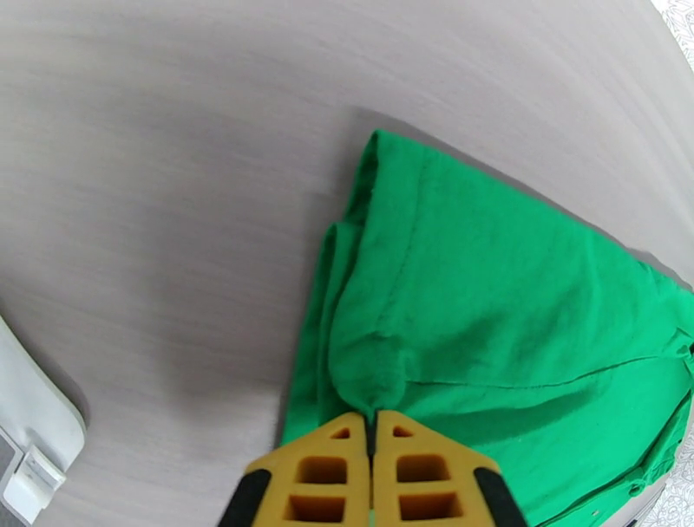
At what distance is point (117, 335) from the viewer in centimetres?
8.5

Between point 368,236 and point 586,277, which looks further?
point 586,277

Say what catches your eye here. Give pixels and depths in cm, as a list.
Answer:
- green cloth [486, 286]: 12.7 cm

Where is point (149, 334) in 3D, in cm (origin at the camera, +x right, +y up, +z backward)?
(-5.9, -2.2, -8.9)

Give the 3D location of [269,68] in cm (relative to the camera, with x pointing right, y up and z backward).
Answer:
(-2.6, 5.6, -9.5)

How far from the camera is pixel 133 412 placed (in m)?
0.087

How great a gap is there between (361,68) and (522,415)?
0.162m

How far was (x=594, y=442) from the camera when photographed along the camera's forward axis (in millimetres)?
188

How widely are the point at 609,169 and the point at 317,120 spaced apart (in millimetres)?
169

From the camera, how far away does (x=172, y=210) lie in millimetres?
89

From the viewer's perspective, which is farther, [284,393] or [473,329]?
[473,329]

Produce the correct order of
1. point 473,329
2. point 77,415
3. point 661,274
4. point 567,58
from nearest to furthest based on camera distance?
point 77,415 → point 473,329 → point 567,58 → point 661,274

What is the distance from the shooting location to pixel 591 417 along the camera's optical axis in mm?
177

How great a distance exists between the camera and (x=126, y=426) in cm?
8.6

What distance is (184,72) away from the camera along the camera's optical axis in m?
0.086

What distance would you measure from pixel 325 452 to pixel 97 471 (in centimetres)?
9.0

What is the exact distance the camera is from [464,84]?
12.2 centimetres

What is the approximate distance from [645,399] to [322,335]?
0.985 ft
